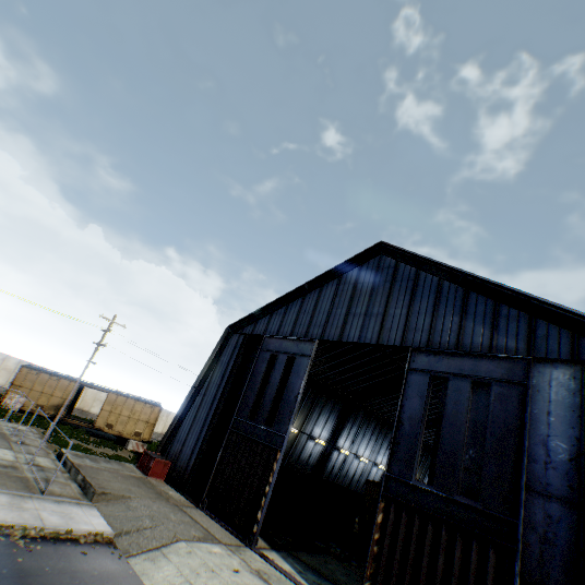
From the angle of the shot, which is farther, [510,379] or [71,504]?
[71,504]

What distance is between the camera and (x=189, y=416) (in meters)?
24.7

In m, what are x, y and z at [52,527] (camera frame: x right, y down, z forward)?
(-8.52, 8.39, 12.22)

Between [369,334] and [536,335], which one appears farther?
[369,334]

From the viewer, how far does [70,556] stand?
11267 mm

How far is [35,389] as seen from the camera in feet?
99.3

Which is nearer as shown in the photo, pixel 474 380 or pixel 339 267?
pixel 474 380

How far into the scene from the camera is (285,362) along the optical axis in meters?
21.1

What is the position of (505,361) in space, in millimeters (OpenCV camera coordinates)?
(8148, 2686, 13745)

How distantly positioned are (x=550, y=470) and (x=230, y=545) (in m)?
13.1

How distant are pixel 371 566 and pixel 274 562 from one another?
4768mm

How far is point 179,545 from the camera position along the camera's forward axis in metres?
13.8

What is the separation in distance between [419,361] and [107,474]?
17657mm

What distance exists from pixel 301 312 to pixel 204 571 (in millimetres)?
13829

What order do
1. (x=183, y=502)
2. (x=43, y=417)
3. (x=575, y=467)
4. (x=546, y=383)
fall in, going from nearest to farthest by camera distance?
(x=575, y=467), (x=546, y=383), (x=183, y=502), (x=43, y=417)

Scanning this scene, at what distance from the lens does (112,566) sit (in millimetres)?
11637

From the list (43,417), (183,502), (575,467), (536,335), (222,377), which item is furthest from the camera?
(43,417)

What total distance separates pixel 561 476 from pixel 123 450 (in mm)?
31682

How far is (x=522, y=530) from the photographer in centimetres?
1126

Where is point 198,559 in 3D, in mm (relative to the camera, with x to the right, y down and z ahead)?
(-3545, 10009, 13090)

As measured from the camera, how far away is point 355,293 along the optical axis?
20.6 m

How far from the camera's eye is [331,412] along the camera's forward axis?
3585 centimetres

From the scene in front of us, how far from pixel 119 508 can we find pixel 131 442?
18.0 meters
